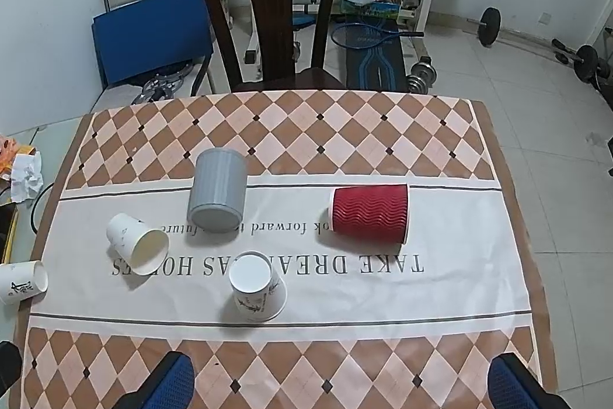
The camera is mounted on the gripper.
Which side of the white paper cup seen at (x=143, y=245) needs a block so the red ribbed paper cup seen at (x=373, y=213) can't slide sideways into it, right or left, from the camera's view?
[A] right
[B] left

[A] right

With only leftward moves allowed in the camera's view, which of the red ribbed paper cup seen at (x=373, y=213) or the white paper cup seen at (x=143, y=245) should be moved to close the gap between them?
[A] the white paper cup
[B] the red ribbed paper cup

[B] the red ribbed paper cup

